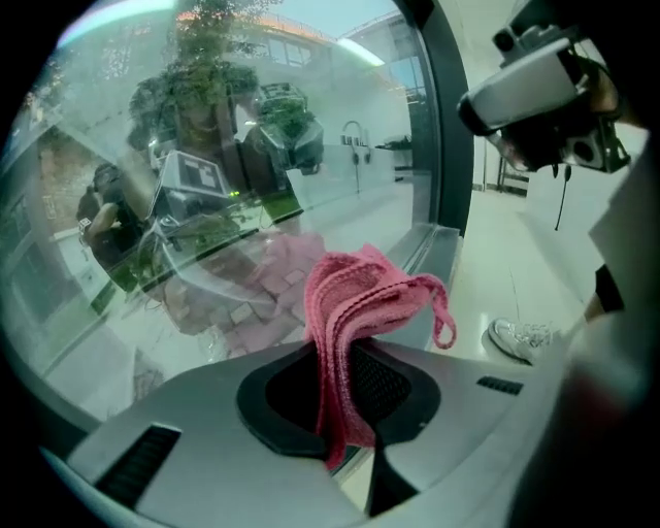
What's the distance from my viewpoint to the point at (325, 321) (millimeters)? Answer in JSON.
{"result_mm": 87}
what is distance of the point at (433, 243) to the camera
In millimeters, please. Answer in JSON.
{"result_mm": 356}
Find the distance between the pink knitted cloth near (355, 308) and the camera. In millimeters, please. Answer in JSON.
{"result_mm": 94}
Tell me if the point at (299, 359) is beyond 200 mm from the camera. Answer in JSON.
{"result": false}
